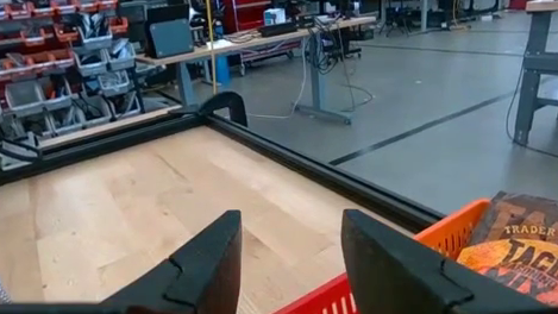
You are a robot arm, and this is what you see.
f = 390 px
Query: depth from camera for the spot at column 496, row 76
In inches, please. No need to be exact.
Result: about 150 inches
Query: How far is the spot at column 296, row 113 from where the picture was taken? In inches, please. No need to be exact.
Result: about 134 inches
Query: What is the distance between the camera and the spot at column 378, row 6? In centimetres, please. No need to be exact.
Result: about 627 centimetres
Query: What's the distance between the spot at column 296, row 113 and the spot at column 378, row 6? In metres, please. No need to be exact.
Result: about 3.79 metres
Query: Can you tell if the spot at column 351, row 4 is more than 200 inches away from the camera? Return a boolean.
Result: false
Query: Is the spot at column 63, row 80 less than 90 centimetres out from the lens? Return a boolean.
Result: false
